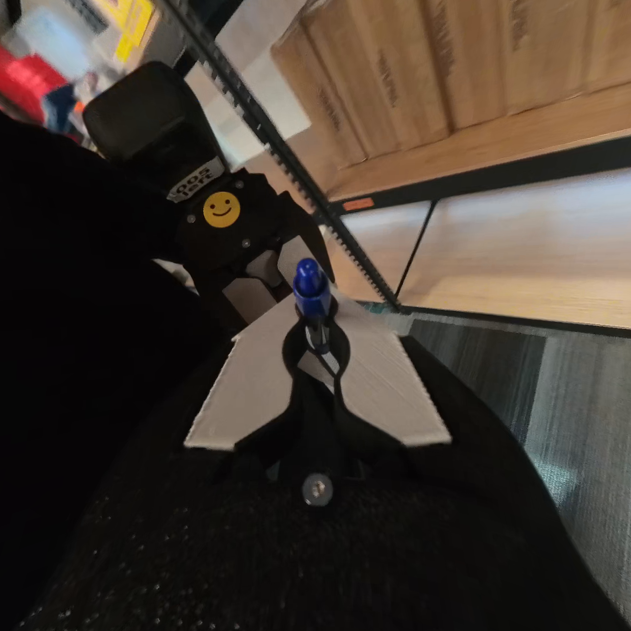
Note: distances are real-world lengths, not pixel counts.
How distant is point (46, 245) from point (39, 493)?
155mm

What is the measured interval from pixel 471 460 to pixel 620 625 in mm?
27

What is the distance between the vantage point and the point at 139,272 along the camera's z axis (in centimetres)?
25.0

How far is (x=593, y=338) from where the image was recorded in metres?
0.804

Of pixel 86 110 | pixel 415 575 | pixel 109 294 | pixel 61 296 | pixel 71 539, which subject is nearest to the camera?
pixel 415 575

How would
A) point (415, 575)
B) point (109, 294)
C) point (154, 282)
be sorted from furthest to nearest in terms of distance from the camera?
1. point (154, 282)
2. point (109, 294)
3. point (415, 575)

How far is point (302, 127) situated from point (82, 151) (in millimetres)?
1333

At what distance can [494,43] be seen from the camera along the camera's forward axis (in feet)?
1.473

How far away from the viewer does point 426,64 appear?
0.509m

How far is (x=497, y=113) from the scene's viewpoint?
1.750ft

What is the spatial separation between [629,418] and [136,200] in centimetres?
113.5

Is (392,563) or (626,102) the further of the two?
(626,102)

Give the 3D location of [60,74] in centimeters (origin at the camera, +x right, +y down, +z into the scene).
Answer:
(-122.9, -116.2, 133.4)

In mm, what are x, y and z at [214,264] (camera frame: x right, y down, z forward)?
(-68, -34, 184)

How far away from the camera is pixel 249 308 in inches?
7.17

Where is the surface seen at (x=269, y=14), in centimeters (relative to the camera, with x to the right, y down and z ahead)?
(-17.0, -110.8, 100.7)

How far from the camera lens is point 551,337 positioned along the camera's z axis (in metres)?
0.866

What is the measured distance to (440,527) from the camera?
47mm

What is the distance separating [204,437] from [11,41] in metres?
2.293

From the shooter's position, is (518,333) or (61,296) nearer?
(61,296)

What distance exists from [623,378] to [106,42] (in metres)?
1.645

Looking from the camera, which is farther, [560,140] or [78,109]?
[78,109]

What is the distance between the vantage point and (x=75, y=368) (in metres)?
0.181
